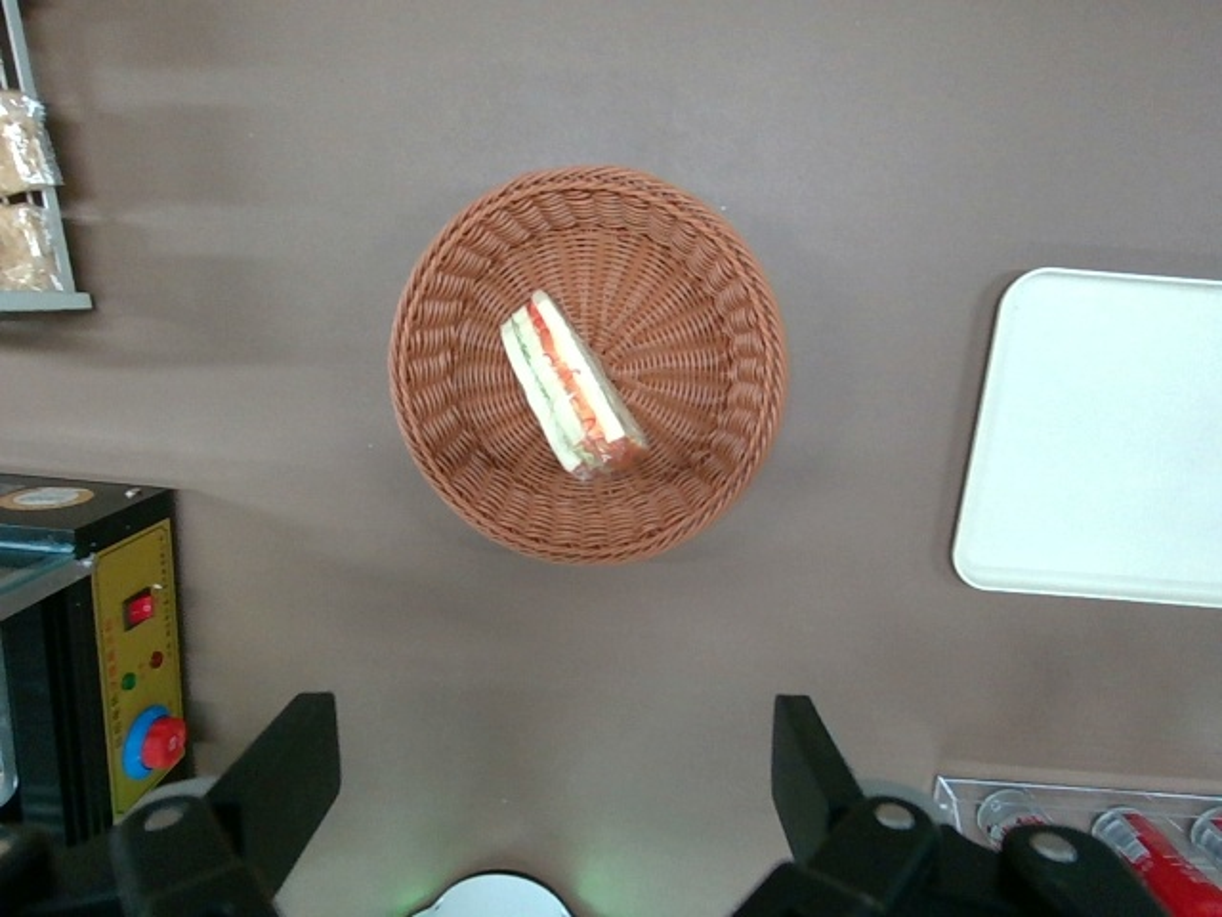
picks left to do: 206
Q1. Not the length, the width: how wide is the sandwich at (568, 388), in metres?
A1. 0.056 meters.

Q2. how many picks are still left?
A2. There are 206 picks left.

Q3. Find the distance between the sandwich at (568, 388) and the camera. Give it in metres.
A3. 0.502 meters.

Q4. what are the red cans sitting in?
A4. a clear plastic holder

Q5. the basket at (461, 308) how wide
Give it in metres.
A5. 0.291 meters.

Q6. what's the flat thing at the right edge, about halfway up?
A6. a white tray

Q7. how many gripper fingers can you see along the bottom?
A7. two

